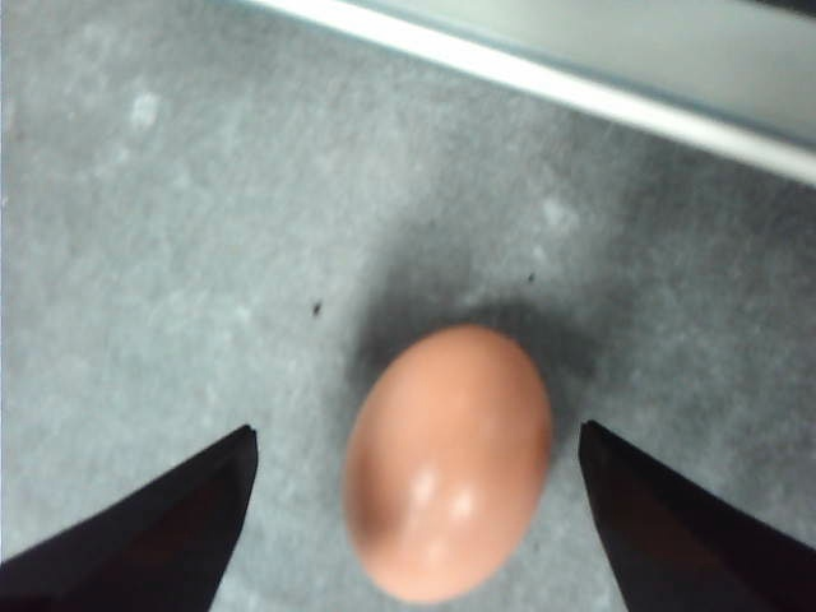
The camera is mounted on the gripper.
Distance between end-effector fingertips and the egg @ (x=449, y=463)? ~0.014 m.
